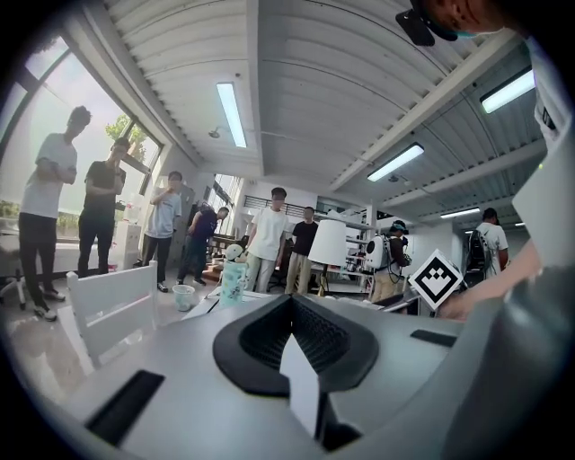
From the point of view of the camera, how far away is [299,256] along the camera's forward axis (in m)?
2.512

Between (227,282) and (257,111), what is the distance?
2.103 meters

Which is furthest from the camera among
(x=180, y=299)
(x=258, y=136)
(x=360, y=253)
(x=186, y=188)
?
(x=360, y=253)

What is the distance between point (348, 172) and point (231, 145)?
2690 mm

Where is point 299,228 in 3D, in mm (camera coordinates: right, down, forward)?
(202, 7, 2605)

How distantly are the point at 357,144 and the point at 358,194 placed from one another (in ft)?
6.911

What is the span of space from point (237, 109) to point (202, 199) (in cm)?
360.1

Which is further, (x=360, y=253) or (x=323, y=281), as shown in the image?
(x=360, y=253)

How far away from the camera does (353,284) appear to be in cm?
358.2

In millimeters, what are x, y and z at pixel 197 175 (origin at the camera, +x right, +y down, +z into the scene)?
(-2759, -1583, 3486)

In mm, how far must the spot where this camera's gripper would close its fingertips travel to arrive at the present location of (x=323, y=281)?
500

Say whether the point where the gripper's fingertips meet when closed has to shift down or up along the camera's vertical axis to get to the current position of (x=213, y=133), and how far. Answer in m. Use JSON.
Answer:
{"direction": "up", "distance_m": 1.583}

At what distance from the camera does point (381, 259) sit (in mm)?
1611

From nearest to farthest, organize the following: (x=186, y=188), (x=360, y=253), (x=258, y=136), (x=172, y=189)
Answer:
(x=172, y=189) → (x=258, y=136) → (x=186, y=188) → (x=360, y=253)

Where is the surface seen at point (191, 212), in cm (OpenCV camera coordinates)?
(-242.4, -39.4, 296.1)

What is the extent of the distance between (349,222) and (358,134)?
80.72 inches

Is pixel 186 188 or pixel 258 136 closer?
pixel 258 136

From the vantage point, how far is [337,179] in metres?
3.304

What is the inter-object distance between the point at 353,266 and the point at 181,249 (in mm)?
4204

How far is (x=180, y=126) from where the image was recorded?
1965 millimetres

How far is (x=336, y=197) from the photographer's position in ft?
12.530

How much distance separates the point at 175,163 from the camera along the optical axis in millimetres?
2474

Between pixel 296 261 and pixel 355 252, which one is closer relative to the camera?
pixel 296 261

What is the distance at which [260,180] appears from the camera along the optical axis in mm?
3596

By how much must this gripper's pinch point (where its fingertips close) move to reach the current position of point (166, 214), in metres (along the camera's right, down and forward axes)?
(-1.697, -0.247, 1.390)

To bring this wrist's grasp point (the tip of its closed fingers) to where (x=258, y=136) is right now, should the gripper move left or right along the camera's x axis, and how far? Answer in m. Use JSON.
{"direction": "left", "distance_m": 0.527}

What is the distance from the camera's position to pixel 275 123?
190.6cm
